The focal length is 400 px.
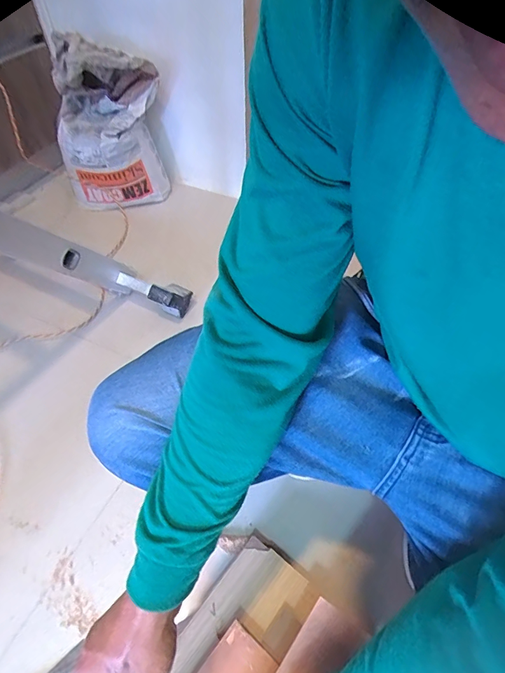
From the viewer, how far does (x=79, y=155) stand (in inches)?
37.46

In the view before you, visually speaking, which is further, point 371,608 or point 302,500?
point 302,500

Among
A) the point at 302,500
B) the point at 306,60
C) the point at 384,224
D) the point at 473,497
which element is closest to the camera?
the point at 306,60

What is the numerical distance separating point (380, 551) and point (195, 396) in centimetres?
41.3

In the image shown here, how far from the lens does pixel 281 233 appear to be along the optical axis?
28.3 centimetres

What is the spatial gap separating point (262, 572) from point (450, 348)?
0.398 metres

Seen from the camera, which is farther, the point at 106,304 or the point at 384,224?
the point at 106,304

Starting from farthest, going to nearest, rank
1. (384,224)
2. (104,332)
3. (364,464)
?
(104,332) > (364,464) > (384,224)

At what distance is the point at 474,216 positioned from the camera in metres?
0.224

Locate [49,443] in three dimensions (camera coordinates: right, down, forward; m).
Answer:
(-0.332, 0.174, 0.658)

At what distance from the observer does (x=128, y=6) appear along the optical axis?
2.924ft

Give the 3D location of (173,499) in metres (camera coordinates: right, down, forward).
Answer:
(-0.066, 0.137, 0.340)

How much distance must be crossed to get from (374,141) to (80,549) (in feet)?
2.060

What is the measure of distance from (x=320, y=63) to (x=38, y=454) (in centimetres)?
66.7

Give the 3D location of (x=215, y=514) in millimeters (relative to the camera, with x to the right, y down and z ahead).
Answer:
(-32, 151, 343)

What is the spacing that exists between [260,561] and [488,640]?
348mm

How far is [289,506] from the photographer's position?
2.019 ft

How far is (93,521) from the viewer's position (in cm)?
60.0

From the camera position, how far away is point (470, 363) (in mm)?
283

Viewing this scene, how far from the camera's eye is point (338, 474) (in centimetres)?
38.0

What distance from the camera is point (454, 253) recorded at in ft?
0.820

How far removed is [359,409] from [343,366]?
0.049 meters
